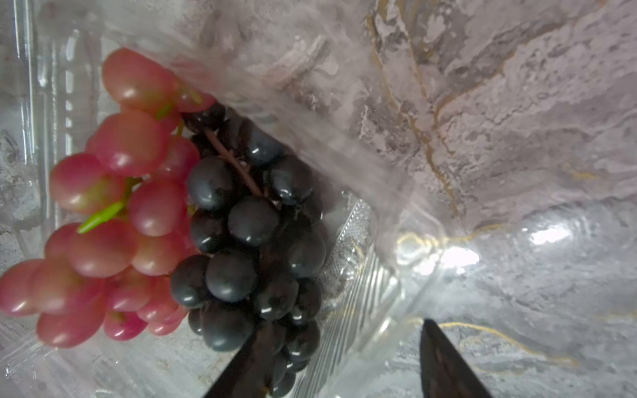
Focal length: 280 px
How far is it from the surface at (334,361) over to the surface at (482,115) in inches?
6 in
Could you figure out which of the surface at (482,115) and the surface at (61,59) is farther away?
The surface at (61,59)
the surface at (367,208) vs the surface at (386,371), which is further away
The surface at (386,371)
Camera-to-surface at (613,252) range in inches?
4 in
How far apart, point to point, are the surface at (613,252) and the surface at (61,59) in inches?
11 in
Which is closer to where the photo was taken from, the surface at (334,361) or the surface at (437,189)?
The surface at (437,189)
